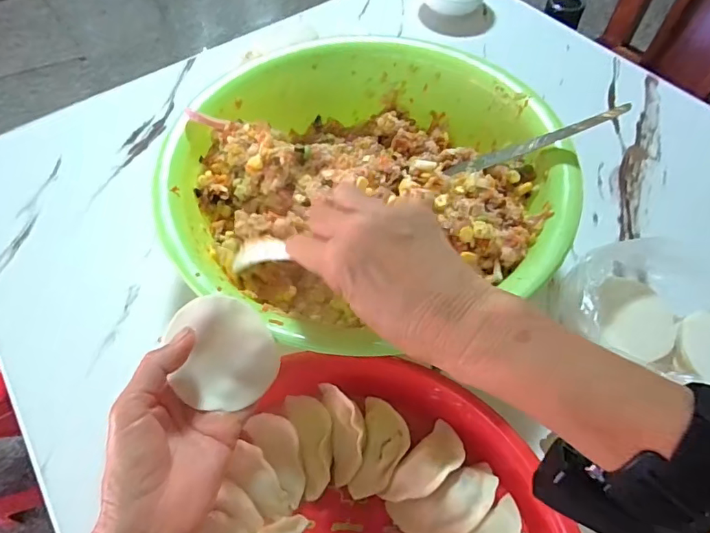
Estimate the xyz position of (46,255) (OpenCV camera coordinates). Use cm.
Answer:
(-31.3, -1.1, 47.3)

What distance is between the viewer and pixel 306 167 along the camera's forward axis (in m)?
0.406

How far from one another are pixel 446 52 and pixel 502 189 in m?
0.159

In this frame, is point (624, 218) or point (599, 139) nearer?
point (624, 218)

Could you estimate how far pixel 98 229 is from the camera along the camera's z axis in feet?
1.632

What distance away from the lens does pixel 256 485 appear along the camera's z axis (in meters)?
0.341

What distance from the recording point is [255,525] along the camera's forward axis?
0.328m

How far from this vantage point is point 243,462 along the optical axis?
34.7 centimetres

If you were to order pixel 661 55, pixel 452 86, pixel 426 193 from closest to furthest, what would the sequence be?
1. pixel 426 193
2. pixel 452 86
3. pixel 661 55

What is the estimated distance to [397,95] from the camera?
20.11 inches

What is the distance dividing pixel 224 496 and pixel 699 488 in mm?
271

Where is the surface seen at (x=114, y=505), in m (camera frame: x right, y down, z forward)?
(-0.125, 0.124, 0.243)

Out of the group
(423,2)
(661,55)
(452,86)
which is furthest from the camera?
(661,55)

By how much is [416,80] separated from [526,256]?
239 mm

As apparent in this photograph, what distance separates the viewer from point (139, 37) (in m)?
1.494

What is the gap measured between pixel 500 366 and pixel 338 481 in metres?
0.181

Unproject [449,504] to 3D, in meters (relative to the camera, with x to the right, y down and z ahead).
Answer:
(0.064, 0.164, 0.333)

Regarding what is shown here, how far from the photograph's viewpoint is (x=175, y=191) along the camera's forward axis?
39.0 centimetres

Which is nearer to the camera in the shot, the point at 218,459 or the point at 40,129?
the point at 218,459

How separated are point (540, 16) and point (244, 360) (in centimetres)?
63.5

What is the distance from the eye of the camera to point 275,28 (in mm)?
649

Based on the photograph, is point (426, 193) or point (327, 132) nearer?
point (426, 193)
